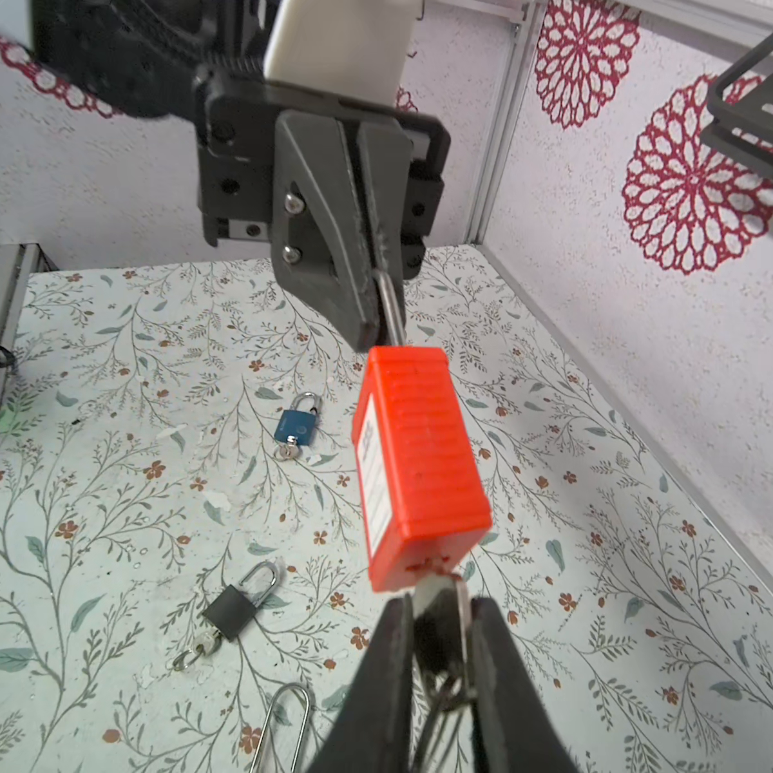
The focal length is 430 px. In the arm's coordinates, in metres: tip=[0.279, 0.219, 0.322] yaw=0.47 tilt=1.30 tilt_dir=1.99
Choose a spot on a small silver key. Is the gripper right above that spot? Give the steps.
Small silver key: pixel (441, 603)
Spot straight below the gripper: (437, 621)
Error right in the image ≈ -0.001 m
Error up in the image ≈ 0.000 m
Image right, in the arm's axes = (cos(yaw), sin(yaw)) = (cos(0.47), sin(0.47)) = (0.892, 0.453)
Image up, in the arm's axes = (-sin(yaw), cos(yaw)) = (-0.453, 0.892)
Move = error right × image right + error up × image up = -0.001 × (0.892, 0.453) + 0.000 × (-0.453, 0.892) = (-0.001, 0.000) m
New position = tip + move = (0.279, 0.219) + (-0.001, 0.000) = (0.278, 0.219) m
Length of the move = √((-0.001)² + 0.000²) = 0.001 m
Lined up (within 0.02 m)? 0.001 < 0.02, so yes
